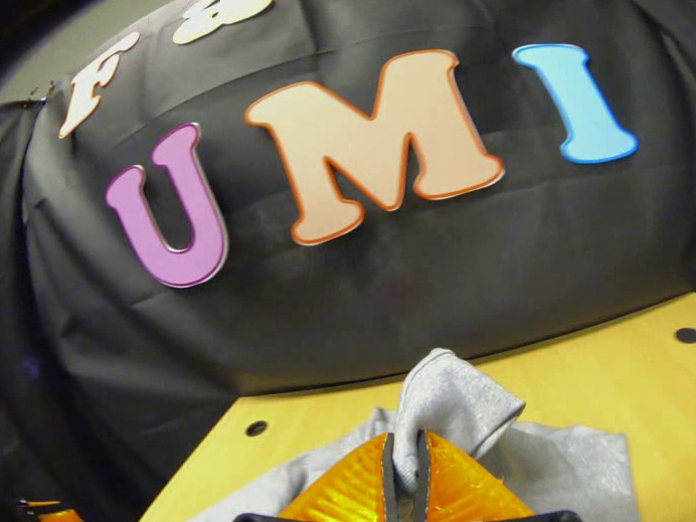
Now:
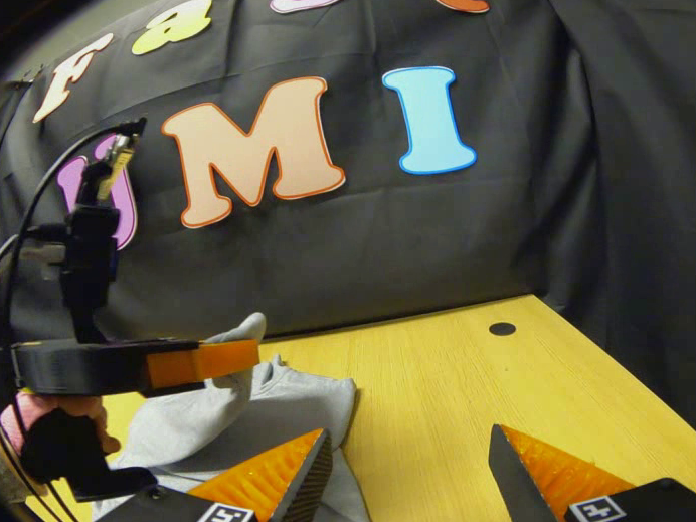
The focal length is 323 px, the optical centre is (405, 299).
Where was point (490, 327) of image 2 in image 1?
[675, 335]
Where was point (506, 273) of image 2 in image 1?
[677, 270]
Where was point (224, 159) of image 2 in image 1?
[344, 151]
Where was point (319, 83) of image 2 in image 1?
[446, 57]
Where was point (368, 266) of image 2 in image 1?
[548, 277]
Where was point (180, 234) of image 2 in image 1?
[289, 255]
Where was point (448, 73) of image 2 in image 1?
[578, 51]
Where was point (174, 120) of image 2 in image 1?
[261, 105]
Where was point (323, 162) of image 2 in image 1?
[474, 150]
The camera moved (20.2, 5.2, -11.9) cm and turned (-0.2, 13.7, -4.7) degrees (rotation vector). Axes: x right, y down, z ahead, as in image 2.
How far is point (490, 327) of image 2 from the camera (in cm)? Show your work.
Match in image 1: (675, 335)
Lens distortion: too large to triangulate
Depth ~ 63.5 cm
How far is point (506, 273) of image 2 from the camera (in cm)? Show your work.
Match in image 1: (677, 270)
Lens distortion: too large to triangulate
Depth ~ 76.1 cm
